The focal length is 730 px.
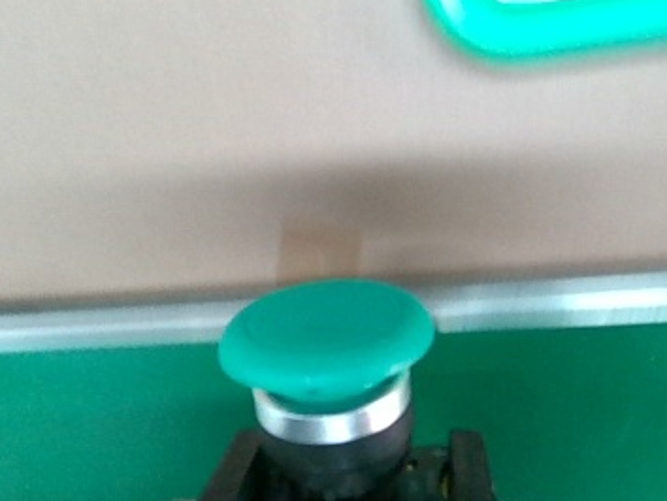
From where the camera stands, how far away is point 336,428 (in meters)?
0.129

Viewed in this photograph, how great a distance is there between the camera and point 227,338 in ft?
0.456

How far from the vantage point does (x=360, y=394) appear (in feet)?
0.431

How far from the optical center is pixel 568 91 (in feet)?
0.784

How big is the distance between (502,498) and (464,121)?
12.2 cm

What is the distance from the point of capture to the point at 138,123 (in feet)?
0.879

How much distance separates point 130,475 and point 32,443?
0.030 m

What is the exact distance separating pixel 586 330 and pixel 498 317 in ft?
0.077

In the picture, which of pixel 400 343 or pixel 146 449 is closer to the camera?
pixel 400 343

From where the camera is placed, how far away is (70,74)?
0.268 meters

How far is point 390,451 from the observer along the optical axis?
0.135 meters

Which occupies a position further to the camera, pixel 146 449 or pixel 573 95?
pixel 573 95

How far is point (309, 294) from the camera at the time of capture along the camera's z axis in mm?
153

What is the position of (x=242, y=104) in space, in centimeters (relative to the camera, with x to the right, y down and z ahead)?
(-3.2, -5.2, 26.0)

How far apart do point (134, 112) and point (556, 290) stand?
0.161m

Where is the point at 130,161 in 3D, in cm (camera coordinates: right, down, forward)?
(-7.3, -3.3, 27.2)

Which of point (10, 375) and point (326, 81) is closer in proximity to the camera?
point (10, 375)

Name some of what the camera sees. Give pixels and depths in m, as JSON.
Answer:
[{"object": "green button", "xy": [325, 338], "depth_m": 0.136}]
